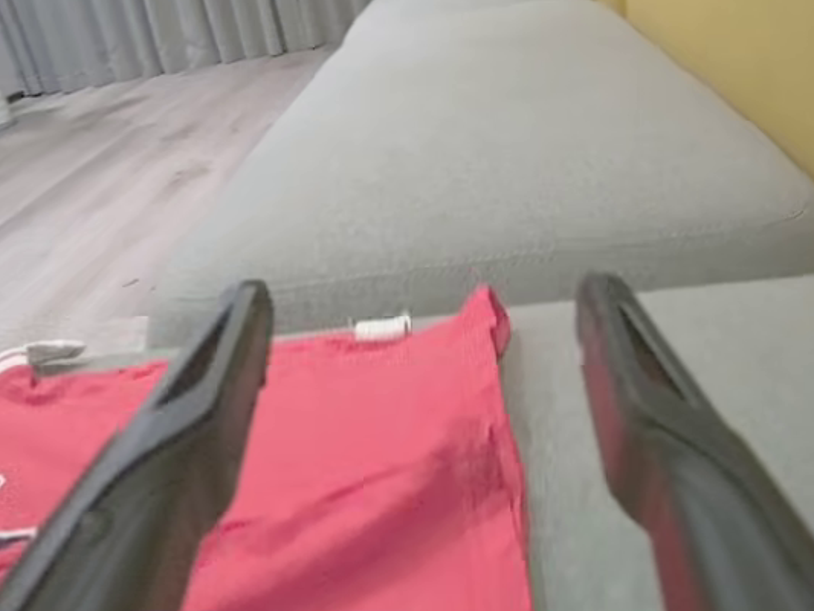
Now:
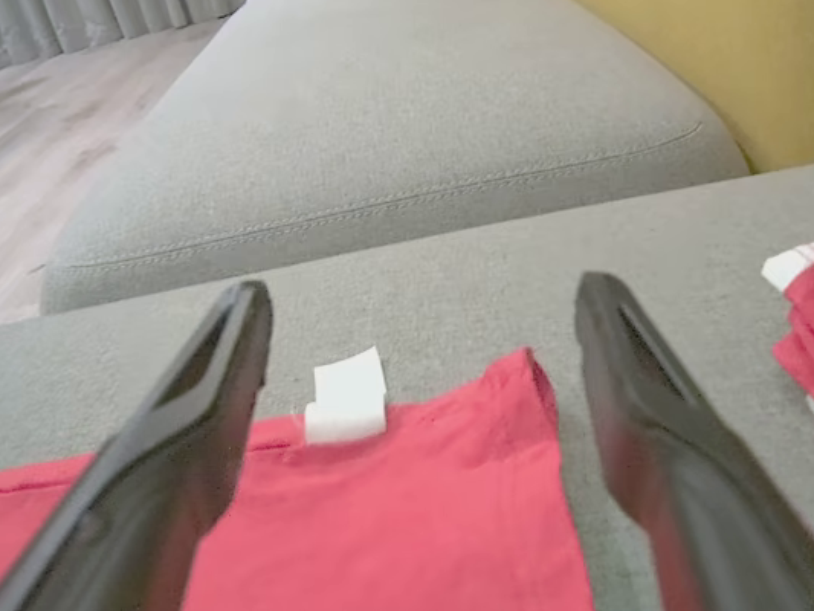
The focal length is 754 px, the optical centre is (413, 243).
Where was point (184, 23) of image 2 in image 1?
[279, 51]
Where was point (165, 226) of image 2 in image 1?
[271, 268]
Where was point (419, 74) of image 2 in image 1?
[521, 133]
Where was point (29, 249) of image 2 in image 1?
[123, 263]
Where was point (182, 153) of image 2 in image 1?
[289, 196]
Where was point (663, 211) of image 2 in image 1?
[774, 304]
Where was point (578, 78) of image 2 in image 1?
[681, 149]
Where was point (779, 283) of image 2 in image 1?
out of view
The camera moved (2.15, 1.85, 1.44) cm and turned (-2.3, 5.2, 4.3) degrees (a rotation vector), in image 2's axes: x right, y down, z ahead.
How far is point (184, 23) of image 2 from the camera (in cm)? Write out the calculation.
In image 1: (279, 51)
Lens distortion: small
Without the rotation = (279, 51) rotated by (2.3, -5.2, -4.3) degrees = (189, 27)
Disparity in x = 189 - 184 = 5 px, too small to triangulate
Depth by eye ≈ 351.8 cm
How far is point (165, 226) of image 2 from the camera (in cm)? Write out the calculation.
In image 1: (271, 268)
Lens distortion: small
Without the rotation = (271, 268) rotated by (2.3, -5.2, -4.3) degrees = (200, 251)
Disparity in x = 200 - 165 = 35 px
Pixels from centre = 200 - 413 = -213 px
Depth = (focal length × move right - pixels from centre × move ahead) / disparity = (754 × 2.15 - (-213) × 1.44) / 35 = (1621.1 - (-306.72)) / 35 = 1927.82 / 35 = 55.1 cm
